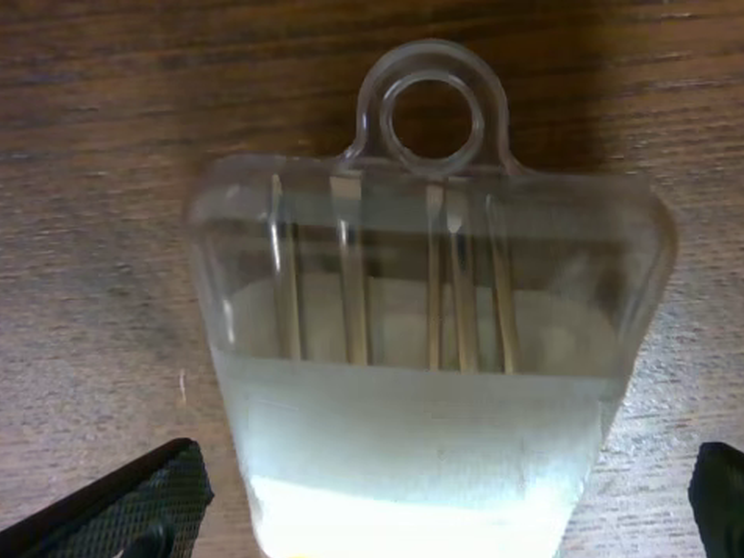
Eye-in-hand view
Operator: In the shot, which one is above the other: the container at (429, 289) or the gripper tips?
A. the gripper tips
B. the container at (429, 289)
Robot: B
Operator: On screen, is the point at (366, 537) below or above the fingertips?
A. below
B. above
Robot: A
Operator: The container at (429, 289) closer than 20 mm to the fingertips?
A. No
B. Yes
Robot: A
